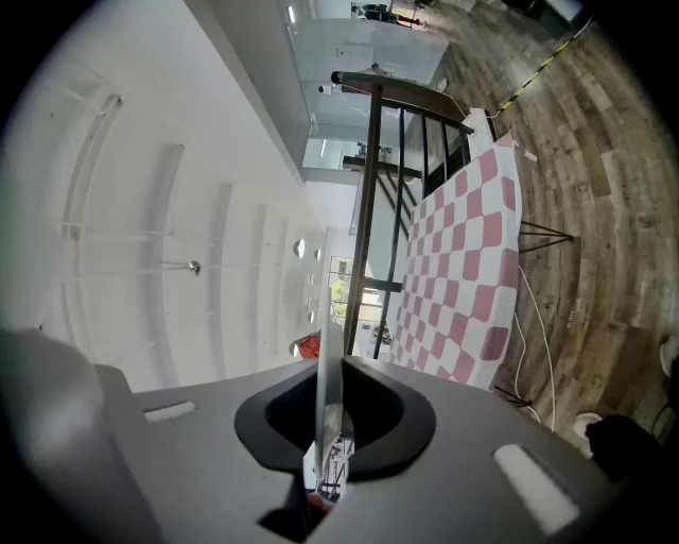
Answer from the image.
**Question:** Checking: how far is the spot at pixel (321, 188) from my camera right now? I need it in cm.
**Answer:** 350 centimeters

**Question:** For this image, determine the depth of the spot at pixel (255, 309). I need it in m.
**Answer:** 4.31 meters

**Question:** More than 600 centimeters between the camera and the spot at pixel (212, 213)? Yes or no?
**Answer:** no

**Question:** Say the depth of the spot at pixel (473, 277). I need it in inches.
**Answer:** 14 inches

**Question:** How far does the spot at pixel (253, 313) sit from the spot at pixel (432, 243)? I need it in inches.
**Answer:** 193 inches

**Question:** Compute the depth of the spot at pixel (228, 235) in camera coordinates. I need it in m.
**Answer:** 3.05 meters

